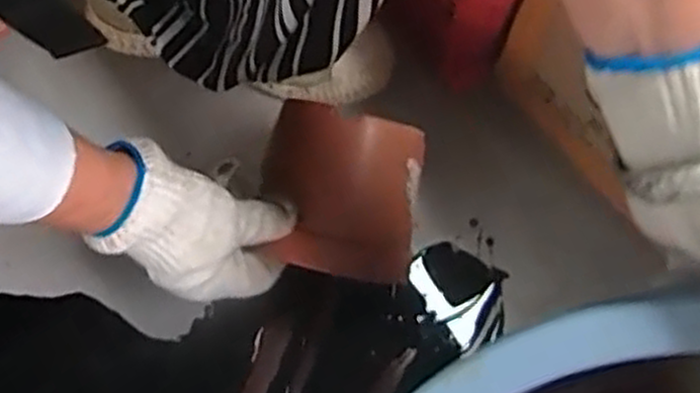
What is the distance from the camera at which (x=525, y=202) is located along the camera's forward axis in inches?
24.46

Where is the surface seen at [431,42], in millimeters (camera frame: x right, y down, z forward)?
(63, -118, 613)

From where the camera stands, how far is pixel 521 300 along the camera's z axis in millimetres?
600

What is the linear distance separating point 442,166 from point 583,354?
13.52 inches

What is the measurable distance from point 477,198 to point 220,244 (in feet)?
0.805

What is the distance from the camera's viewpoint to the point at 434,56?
0.617 metres

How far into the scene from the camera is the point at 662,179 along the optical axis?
9.22 inches

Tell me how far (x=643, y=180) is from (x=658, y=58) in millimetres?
38

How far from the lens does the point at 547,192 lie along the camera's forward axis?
24.66 inches

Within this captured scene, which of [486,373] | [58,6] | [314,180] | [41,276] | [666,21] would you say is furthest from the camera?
[41,276]

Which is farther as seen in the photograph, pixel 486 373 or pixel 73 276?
pixel 73 276

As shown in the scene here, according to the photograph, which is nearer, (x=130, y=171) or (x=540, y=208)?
(x=130, y=171)

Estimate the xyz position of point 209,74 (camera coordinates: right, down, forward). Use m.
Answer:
(-0.093, -0.081, 0.527)

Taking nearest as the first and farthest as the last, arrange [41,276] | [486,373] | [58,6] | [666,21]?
[666,21] → [486,373] → [58,6] → [41,276]

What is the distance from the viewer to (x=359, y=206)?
506 millimetres

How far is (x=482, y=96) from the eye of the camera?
630 mm

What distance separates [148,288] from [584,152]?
0.340 meters

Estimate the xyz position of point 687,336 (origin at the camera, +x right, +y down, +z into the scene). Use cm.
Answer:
(11.4, 4.7, 27.0)

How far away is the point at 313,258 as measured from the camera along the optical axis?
49.2 centimetres

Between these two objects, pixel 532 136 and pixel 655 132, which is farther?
pixel 532 136

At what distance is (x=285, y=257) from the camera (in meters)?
0.488

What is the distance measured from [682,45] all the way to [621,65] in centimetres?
1.9

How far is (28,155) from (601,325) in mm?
251
